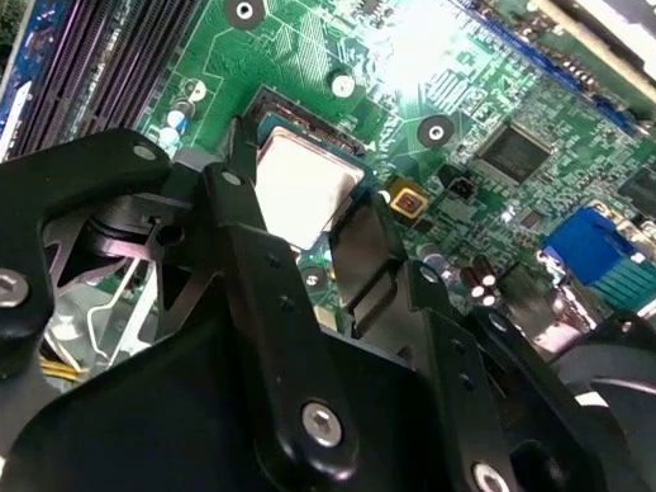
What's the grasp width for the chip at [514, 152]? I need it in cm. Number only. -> 1.5
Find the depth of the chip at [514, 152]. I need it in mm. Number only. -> 172
